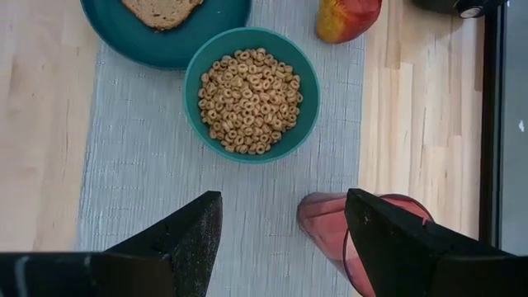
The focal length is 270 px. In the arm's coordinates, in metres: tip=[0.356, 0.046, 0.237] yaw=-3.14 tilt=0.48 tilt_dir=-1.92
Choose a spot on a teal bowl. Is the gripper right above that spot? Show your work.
Teal bowl: at (241, 38)
Going straight down, the gripper lands at: (235, 182)
Gap right in the image: about -0.001 m
Gap up in the image: about 0.163 m
Image right, in the arm's axes = (cos(yaw), sin(yaw)) = (cos(-3.14), sin(-3.14)) = (-1.000, -0.002)
Image up, in the arm's axes = (-sin(yaw), cos(yaw)) = (0.002, -1.000)
Move = gap right * image right + gap up * image up = -0.001 * (-1.000, -0.002) + 0.163 * (0.002, -1.000) = (0.001, -0.163) m
Goal = tip + move = (0.356, 0.046) + (0.001, -0.163) = (0.357, -0.117) m
Distance to move = sqrt(0.001^2 + (-0.163)^2) = 0.163 m
Lined up (within 0.02 m)? 0.163 >= 0.02, so no
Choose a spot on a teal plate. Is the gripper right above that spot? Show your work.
Teal plate: at (163, 49)
Going straight down, the gripper lands at: (235, 182)
Gap right in the image: about -0.093 m
Gap up in the image: about 0.163 m
Image right, in the arm's axes = (cos(yaw), sin(yaw)) = (cos(-3.14), sin(-3.14)) = (-1.000, -0.002)
Image up, in the arm's axes = (-sin(yaw), cos(yaw)) = (0.002, -1.000)
Move = gap right * image right + gap up * image up = -0.093 * (-1.000, -0.002) + 0.163 * (0.002, -1.000) = (0.093, -0.163) m
Goal = tip + move = (0.356, 0.046) + (0.093, -0.163) = (0.449, -0.117) m
Distance to move = sqrt(0.093^2 + (-0.163)^2) = 0.188 m
Lined up (within 0.02 m)? 0.188 >= 0.02, so no
